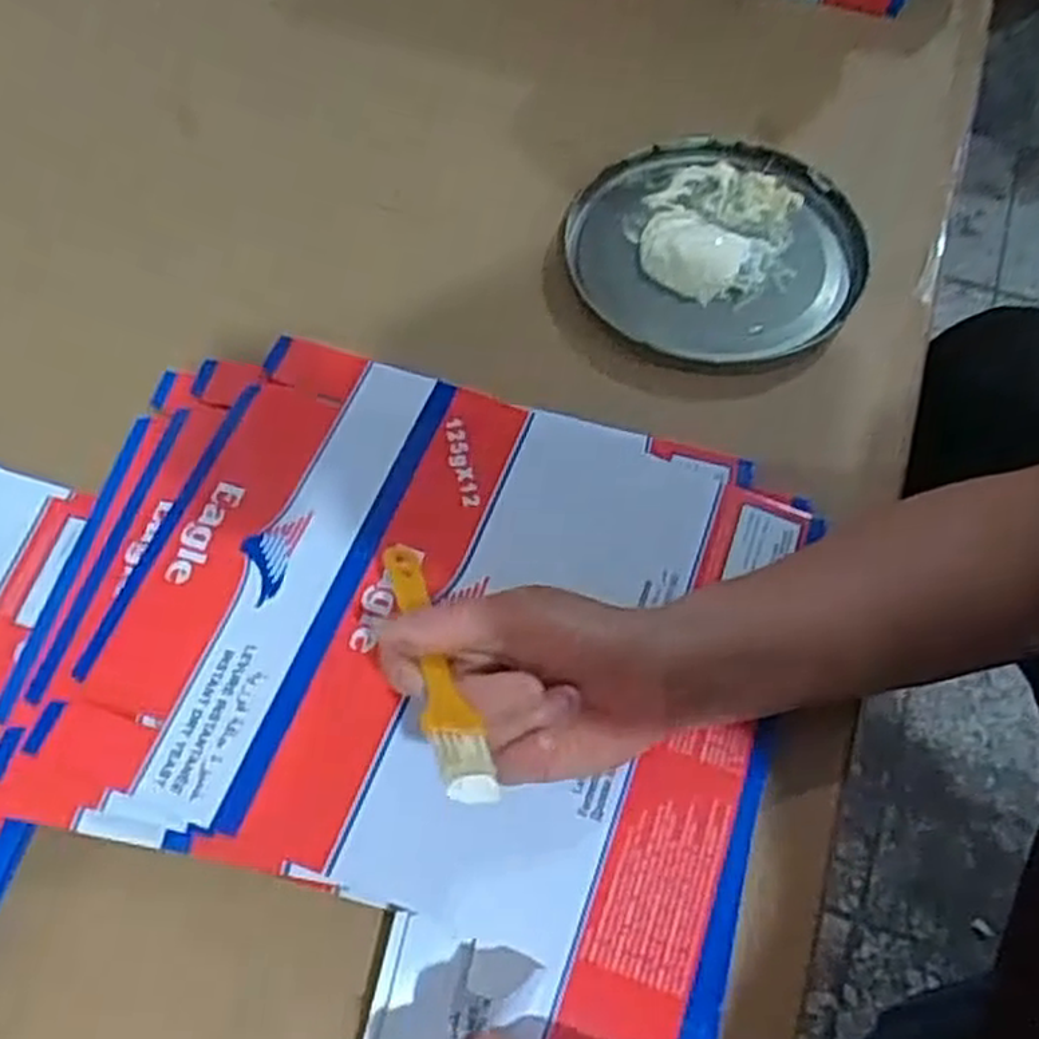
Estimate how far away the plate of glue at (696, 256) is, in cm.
57.0
